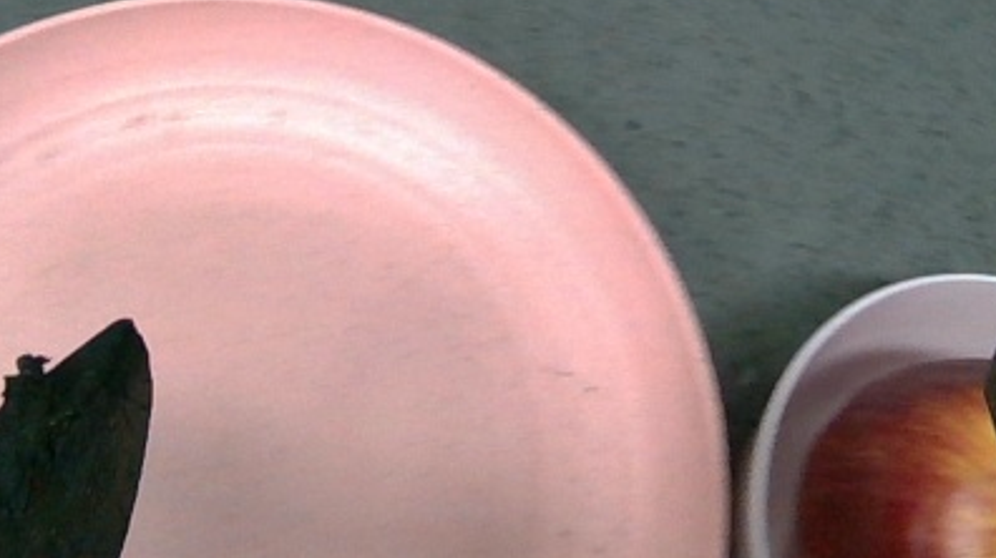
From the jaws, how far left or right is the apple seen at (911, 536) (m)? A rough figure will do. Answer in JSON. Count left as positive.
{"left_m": -0.08}

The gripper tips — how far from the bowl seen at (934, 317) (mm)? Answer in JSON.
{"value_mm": 179}

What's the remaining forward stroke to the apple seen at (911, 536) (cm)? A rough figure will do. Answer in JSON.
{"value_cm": 5}

